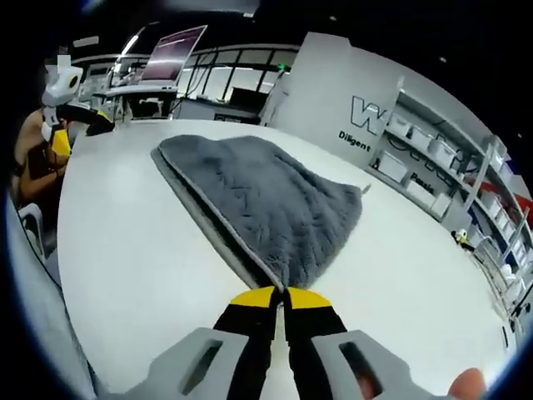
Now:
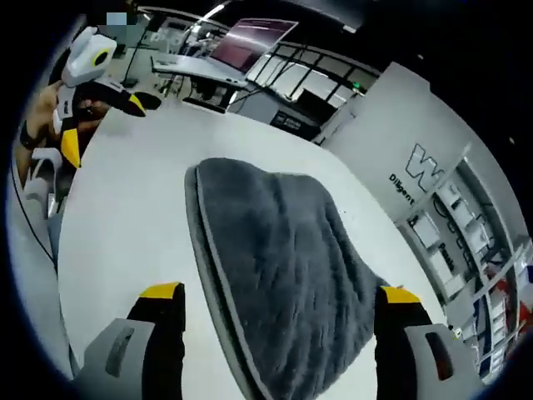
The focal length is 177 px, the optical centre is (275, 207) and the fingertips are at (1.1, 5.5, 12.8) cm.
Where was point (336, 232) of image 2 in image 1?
[286, 161]
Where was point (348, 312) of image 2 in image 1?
[316, 199]
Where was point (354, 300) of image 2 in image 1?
[321, 196]
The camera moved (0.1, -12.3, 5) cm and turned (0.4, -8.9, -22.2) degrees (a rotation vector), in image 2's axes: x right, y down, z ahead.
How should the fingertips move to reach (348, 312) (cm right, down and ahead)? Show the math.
Same point in image 1: (316, 199)
Lens distortion: too large to triangulate
Depth by eye ≈ 20.5 cm
Right of the camera ≈ 10.5 cm
Down from the camera ≈ 14.9 cm
From the fingertips = (right, down, depth) - fingertips = (10.5, 14.9, 20.5) - (1.1, 5.5, 12.8) = (9.4, 9.4, 7.7) cm
Between the fingers? no
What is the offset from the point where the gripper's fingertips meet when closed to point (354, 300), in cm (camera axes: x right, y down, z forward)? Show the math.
Same point in image 1: (321, 196)
Lens distortion: too large to triangulate
Depth by eye ≈ 22.7 cm
Right of the camera ≈ 12.2 cm
Down from the camera ≈ 14.3 cm
From the fingertips = (right, down, depth) - fingertips = (12.2, 14.3, 22.7) - (1.1, 5.5, 12.8) = (11.1, 8.8, 9.9) cm
Between the fingers? no
